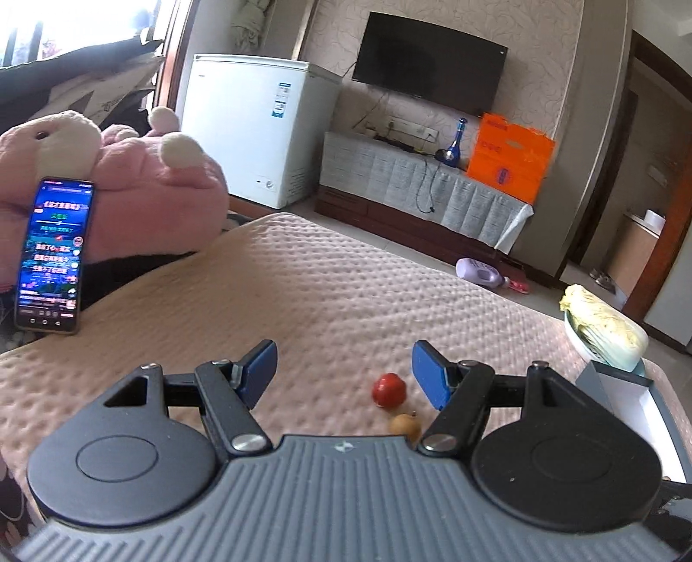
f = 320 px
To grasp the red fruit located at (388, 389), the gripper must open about 31 mm.
